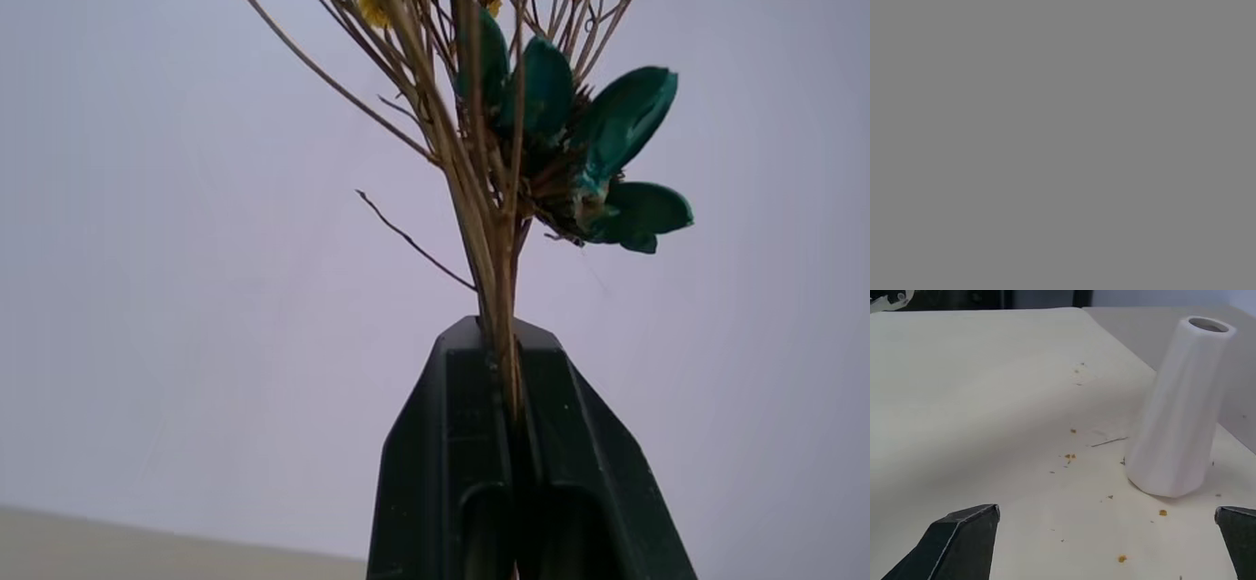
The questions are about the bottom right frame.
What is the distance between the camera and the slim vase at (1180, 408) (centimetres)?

It's about 27.9 cm away.

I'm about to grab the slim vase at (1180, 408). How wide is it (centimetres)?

roughly 5.8 cm

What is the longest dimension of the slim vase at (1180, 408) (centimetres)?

close to 14.9 cm

